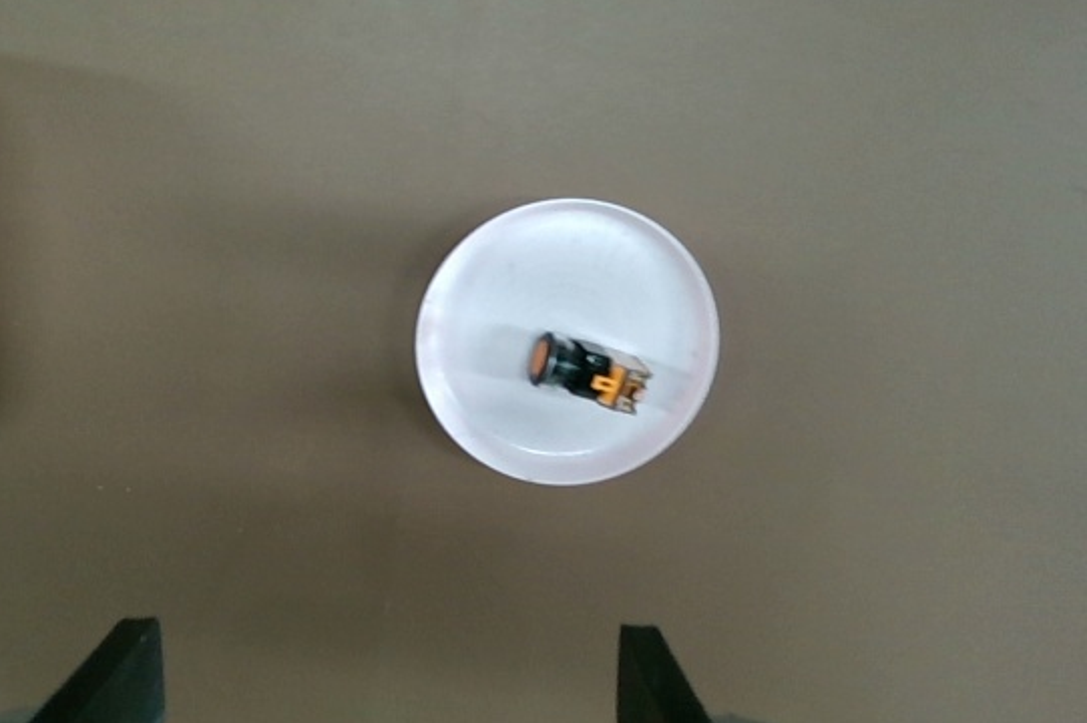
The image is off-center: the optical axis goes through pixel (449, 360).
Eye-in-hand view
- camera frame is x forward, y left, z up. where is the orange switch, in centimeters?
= (46.4, -8.3, -0.5)
